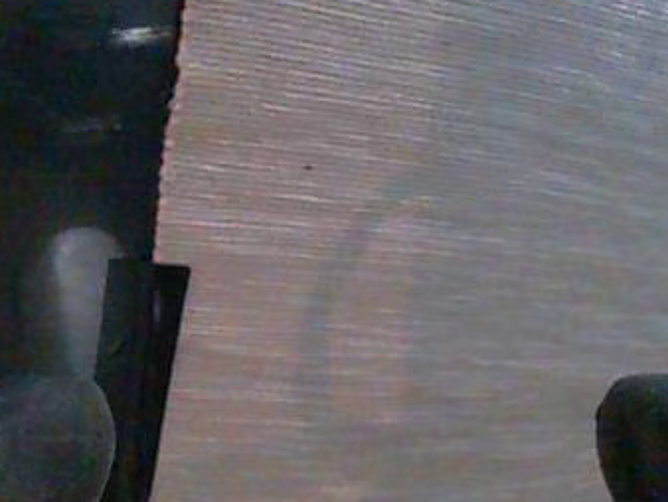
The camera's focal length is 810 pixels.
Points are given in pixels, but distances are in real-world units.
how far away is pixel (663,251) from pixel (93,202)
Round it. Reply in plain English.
The actual distance between pixel (93,202) and pixel (663,251) is close to 16 cm.
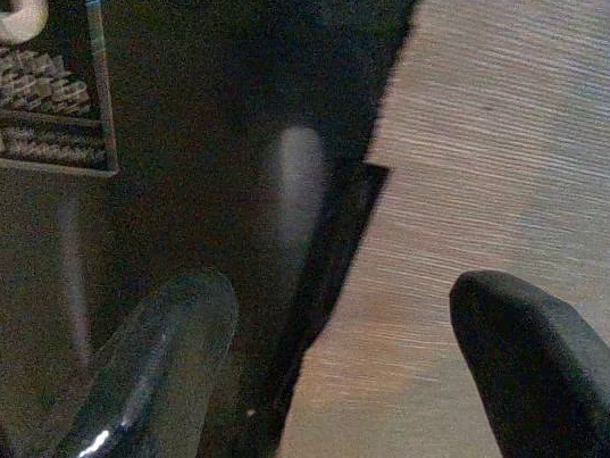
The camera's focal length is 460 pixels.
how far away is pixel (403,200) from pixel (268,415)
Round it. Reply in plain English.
The actual distance between pixel (268,415) and pixel (403,200) is close to 14 cm.
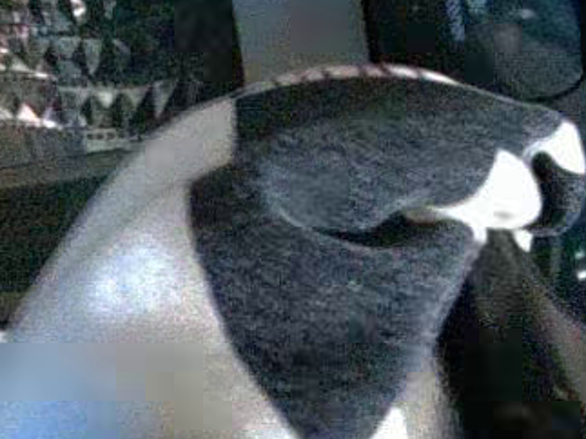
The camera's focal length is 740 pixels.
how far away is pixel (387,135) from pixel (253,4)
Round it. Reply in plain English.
The actual distance between pixel (253,4) and pixel (387,135) is close to 21 cm.
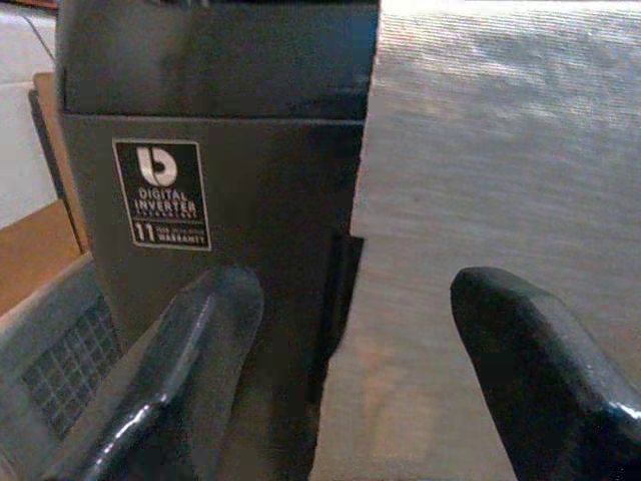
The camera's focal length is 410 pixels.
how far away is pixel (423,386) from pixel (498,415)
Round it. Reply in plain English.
The actual distance between pixel (498,415) and pixel (423,386) is close to 19 cm.
